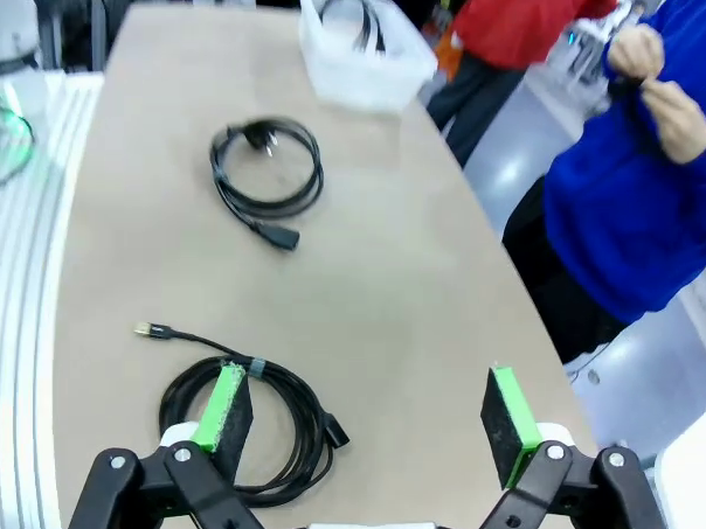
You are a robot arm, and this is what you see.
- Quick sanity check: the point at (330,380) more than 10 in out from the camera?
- yes
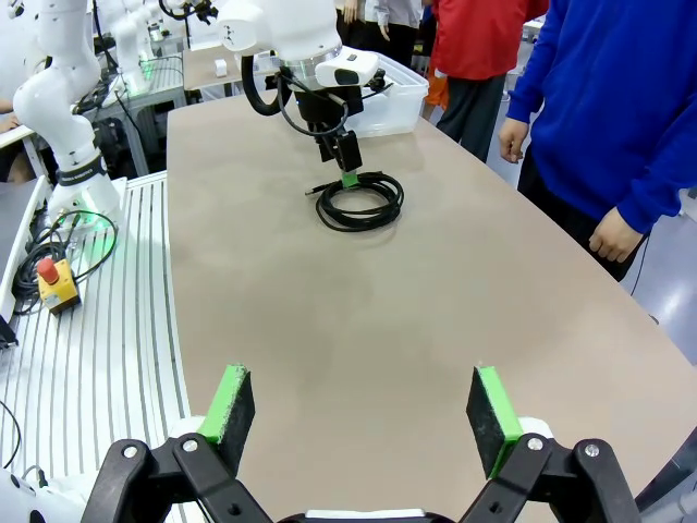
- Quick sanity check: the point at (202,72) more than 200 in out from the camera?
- no
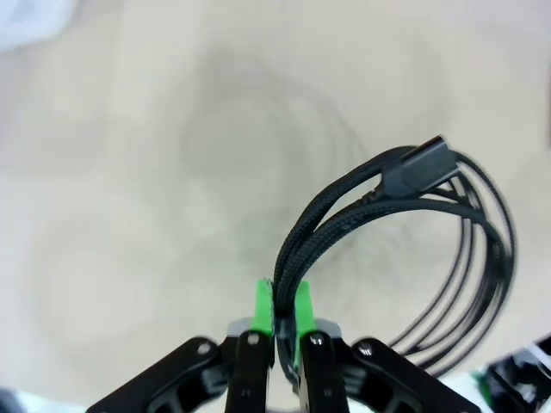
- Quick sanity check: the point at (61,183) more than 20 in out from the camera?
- no
